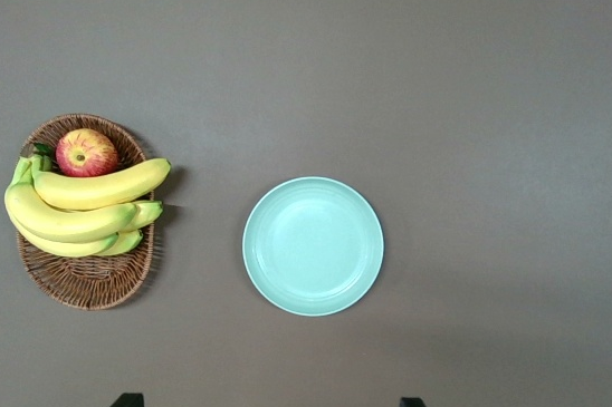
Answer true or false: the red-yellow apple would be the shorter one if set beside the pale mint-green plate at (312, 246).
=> True.
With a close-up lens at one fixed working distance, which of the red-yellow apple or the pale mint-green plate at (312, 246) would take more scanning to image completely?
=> The pale mint-green plate.
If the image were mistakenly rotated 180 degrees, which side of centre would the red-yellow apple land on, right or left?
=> Right.
